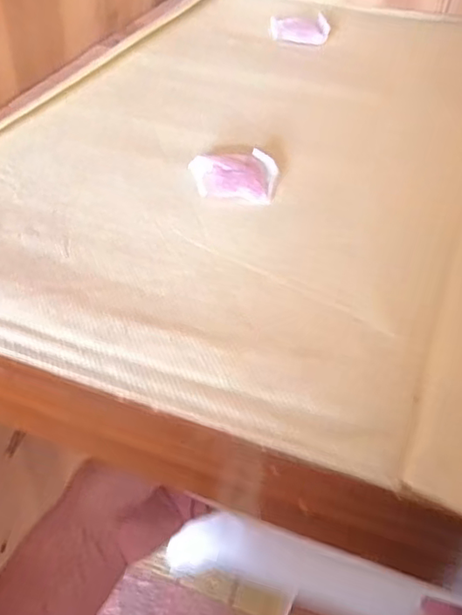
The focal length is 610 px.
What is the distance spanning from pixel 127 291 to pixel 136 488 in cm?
16.9

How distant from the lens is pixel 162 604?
0.691 meters

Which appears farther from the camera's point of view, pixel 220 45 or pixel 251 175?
pixel 220 45

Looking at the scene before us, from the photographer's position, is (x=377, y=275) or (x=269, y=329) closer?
(x=269, y=329)

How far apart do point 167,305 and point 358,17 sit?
0.363m

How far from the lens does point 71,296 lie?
0.789ft

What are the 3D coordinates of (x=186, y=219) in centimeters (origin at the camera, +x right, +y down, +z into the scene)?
(-2.1, -4.1, 28.3)

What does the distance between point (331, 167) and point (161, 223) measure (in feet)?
0.334

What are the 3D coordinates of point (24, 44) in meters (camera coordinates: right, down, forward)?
(-0.122, -0.155, 0.363)

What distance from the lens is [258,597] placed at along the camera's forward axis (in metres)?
0.721

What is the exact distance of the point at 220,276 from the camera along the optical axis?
25.6 cm

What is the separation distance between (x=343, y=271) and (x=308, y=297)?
0.076 feet

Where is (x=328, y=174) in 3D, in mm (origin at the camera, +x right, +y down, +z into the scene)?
(50, -68, 319)

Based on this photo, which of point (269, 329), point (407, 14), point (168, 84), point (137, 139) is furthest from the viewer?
point (407, 14)

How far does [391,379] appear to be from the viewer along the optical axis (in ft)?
0.713

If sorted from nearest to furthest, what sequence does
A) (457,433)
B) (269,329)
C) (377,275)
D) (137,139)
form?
(457,433)
(269,329)
(377,275)
(137,139)

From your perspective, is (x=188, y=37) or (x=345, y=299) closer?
(x=345, y=299)

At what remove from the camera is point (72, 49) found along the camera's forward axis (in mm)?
409

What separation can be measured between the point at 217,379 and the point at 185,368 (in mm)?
12

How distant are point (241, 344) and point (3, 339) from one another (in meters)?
0.088

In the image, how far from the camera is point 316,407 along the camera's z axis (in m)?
0.207

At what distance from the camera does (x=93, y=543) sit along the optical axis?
1.154 ft

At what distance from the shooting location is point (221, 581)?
2.373 feet
